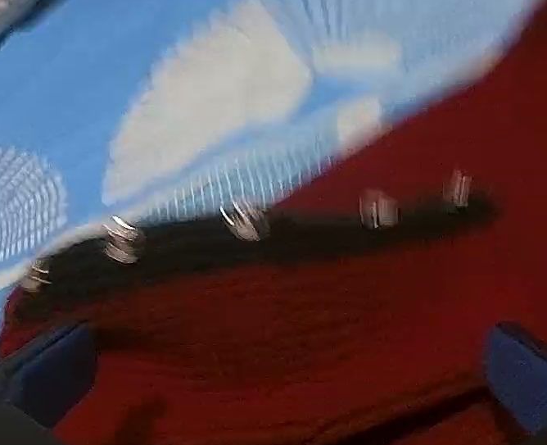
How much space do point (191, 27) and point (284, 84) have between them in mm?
125

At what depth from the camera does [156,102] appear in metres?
0.373

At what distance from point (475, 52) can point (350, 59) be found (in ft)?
0.229

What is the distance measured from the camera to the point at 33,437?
0.246 ft

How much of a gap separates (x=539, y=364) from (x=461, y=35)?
23.8 centimetres

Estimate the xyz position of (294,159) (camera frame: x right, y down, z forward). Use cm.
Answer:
(1.0, -3.0, 29.3)

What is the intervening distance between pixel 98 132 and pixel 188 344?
23.3 cm

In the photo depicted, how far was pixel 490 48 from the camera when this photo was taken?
29.1 cm

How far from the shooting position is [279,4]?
0.395 m

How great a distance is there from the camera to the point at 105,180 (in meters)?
0.343

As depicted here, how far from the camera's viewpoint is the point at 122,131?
0.368 meters

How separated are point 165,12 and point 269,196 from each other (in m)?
0.244

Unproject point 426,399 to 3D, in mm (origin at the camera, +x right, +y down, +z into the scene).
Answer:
(42, 50, 164)

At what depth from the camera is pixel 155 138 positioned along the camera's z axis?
0.349 m

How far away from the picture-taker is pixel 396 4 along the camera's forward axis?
13.61 inches

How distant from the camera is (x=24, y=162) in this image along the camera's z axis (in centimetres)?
39.4

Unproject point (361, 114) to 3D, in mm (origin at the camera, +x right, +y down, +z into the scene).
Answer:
(43, -53, 294)
